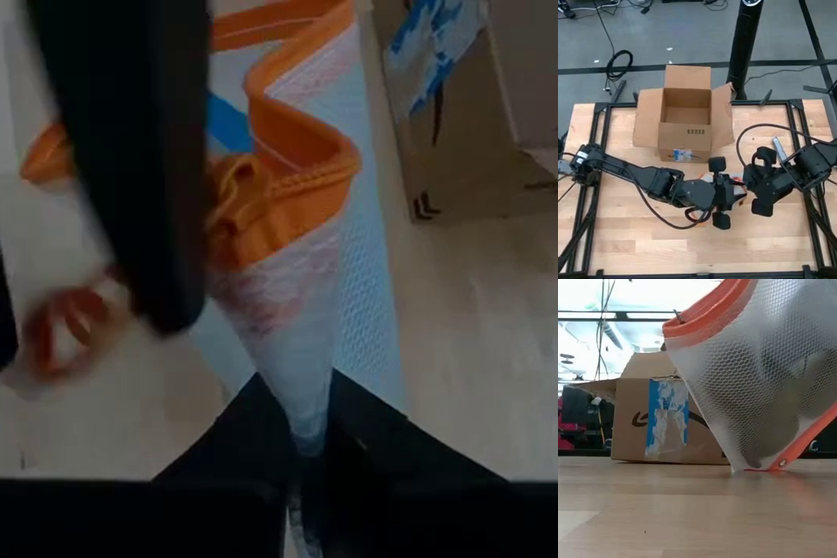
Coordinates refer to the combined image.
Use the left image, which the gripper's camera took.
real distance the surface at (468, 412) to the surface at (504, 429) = 0.031 meters
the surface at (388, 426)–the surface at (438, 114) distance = 0.333 meters
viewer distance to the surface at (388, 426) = 0.071 meters
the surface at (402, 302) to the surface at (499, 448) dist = 0.134 meters
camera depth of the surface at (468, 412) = 0.401 meters
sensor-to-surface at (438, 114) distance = 0.359 meters
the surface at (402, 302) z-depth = 0.409 meters
